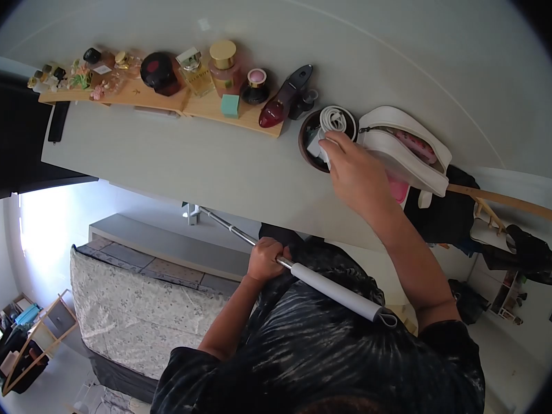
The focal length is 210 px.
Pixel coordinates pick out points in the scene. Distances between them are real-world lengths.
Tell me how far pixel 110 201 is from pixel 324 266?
1452 mm

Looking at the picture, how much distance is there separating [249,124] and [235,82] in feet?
0.348

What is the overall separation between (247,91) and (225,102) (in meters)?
0.049

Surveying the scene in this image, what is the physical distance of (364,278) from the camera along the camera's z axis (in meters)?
0.414

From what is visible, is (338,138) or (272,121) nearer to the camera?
(338,138)

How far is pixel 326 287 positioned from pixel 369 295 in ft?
0.324

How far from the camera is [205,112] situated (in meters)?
0.421

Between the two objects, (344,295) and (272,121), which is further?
(272,121)

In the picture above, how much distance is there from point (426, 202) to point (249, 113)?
0.451 m

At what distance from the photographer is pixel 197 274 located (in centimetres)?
101.7

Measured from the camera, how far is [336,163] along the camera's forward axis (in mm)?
314

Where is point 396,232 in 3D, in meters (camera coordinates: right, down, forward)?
(0.189, 0.038, 0.290)

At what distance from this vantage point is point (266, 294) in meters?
0.495

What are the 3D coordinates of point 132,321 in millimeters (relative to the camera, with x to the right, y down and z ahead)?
(-731, 582, 781)

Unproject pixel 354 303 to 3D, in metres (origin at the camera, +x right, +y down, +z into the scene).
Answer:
(0.135, 0.162, 0.316)

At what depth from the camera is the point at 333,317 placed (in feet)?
0.983

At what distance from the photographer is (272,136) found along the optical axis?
0.452 m

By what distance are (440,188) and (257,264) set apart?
0.449 m

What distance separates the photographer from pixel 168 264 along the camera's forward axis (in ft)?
3.253

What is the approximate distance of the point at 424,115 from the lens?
0.297 meters
